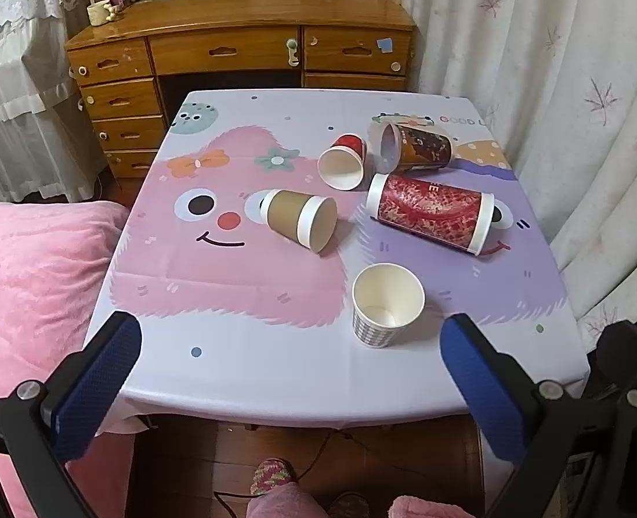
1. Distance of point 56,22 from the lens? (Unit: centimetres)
111.2 cm
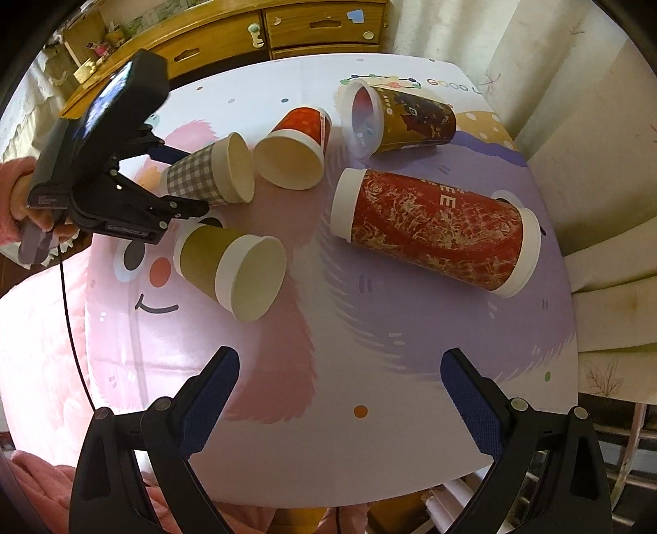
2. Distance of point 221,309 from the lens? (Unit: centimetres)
23.6 cm
